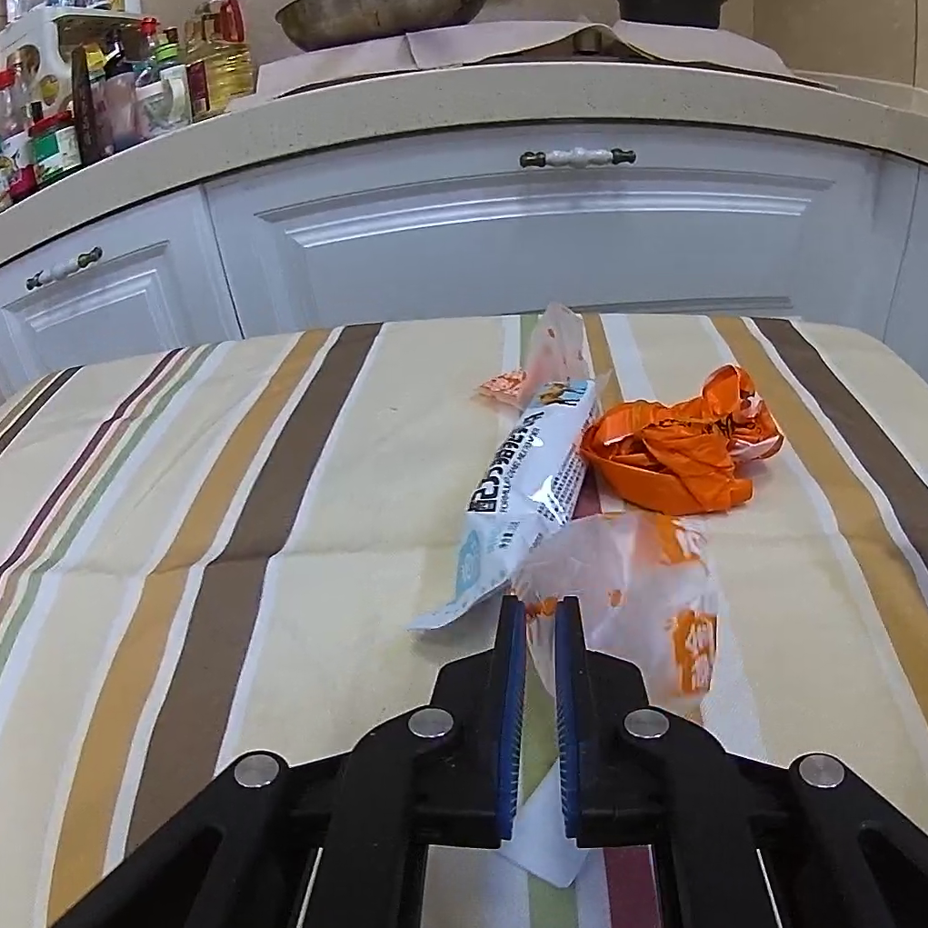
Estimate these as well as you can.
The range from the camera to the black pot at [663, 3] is 58.8 centimetres.
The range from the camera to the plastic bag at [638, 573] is 13.8 centimetres.
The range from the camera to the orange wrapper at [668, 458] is 20.5 centimetres.
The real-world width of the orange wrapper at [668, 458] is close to 4.3 centimetres.
